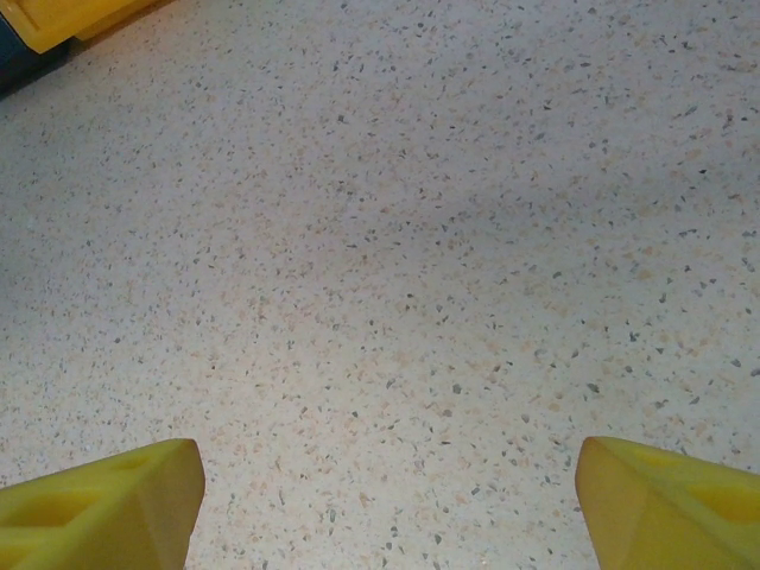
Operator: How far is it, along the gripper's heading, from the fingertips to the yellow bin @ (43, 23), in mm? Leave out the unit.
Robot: 276
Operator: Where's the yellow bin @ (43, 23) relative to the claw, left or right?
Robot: left
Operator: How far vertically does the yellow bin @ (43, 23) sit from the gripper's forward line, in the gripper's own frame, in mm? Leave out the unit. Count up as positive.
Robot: 95
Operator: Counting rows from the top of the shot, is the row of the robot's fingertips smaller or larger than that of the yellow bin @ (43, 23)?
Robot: larger
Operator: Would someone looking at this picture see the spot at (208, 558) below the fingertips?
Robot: yes
